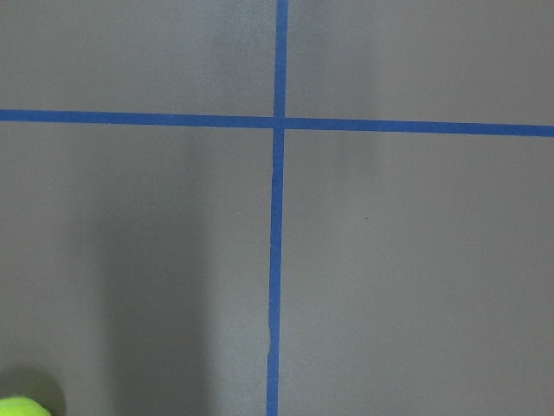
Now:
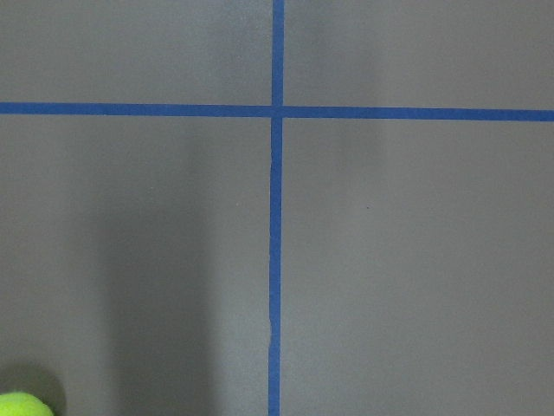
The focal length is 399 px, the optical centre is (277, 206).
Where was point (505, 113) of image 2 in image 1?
[501, 128]
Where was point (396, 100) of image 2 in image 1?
[396, 113]
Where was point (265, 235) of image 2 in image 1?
[265, 243]
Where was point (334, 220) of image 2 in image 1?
[333, 230]
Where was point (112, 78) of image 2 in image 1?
[118, 87]
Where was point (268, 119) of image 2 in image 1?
[270, 130]
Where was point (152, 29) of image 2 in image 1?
[158, 41]
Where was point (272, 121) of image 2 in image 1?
[274, 132]
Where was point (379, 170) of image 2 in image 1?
[378, 181]
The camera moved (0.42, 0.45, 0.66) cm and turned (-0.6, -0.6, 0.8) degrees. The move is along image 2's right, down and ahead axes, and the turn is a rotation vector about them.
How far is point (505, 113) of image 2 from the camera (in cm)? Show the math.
Match in image 1: (501, 128)
Lens distortion: small
Corrected for the turn = (501, 128) rotated by (0.6, 0.6, -0.8) degrees = (506, 120)
Parallax in y = 120 − 113 = 7 px, too small to triangulate
Depth ≈ 36.4 cm
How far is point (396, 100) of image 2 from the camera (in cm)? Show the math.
Match in image 1: (396, 113)
Lens distortion: small
Corrected for the turn = (396, 113) rotated by (0.6, 0.6, -0.8) degrees = (400, 107)
Parallax in y = 107 − 100 = 7 px, too small to triangulate
Depth ≈ 36.1 cm
